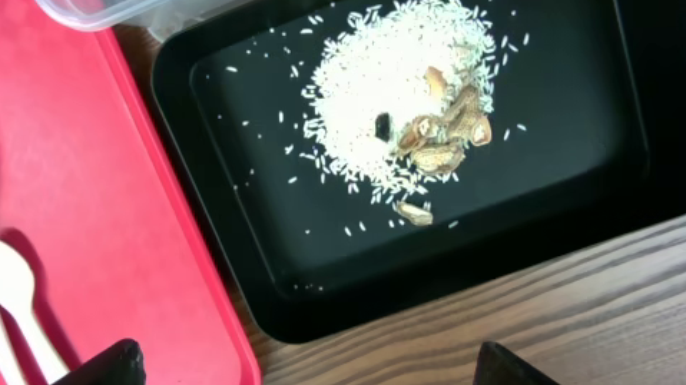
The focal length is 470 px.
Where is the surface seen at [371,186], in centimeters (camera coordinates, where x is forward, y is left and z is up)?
(29.0, -1.7, 0.4)

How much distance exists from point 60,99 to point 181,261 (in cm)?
12.4

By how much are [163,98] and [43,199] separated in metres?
0.118

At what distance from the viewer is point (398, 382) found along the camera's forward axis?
1.071 feet

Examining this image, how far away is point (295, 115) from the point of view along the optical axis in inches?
10.96

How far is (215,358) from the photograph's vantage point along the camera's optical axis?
31.2 cm

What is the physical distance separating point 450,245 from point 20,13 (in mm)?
296

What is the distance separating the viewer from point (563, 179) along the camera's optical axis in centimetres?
29.7

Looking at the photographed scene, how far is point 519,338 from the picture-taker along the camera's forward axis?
32.3 cm

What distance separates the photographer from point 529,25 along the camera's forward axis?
0.274 m

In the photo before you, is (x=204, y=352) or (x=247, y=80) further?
(x=204, y=352)

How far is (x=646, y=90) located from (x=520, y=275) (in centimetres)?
13.2

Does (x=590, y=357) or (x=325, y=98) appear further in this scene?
(x=590, y=357)

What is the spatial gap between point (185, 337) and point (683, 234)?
1.090 ft

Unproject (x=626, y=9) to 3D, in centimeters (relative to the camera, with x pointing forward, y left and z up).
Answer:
(27.3, -16.0, 10.4)

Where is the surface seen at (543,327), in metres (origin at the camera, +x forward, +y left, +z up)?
(0.322, -0.134, -0.091)

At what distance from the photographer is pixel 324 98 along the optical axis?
0.906ft

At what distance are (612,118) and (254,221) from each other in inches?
8.93

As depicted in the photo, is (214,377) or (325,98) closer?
(325,98)

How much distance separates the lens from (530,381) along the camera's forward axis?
7.6 centimetres

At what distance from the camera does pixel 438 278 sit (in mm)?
291
